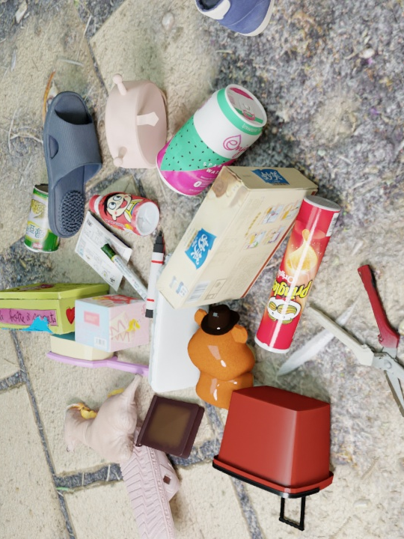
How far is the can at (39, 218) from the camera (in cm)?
131.2
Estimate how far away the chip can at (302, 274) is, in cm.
93.0
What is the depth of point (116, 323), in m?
1.14
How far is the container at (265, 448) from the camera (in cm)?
95.1
